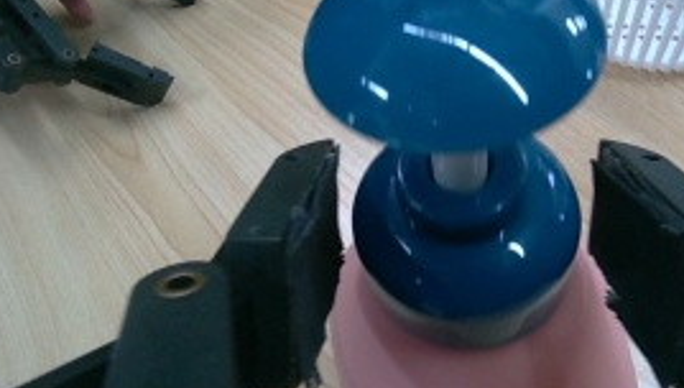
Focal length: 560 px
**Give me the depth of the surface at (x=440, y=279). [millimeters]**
78 millimeters.

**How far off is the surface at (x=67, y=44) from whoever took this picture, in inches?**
Looks like 10.8 inches.

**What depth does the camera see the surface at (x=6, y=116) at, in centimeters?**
I'd say 32.9 centimeters.

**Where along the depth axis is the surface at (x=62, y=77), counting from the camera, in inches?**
The camera is 10.9 inches from the surface at (x=62, y=77).

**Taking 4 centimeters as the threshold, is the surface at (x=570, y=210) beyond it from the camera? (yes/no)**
yes

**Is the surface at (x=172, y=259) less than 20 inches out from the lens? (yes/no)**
yes

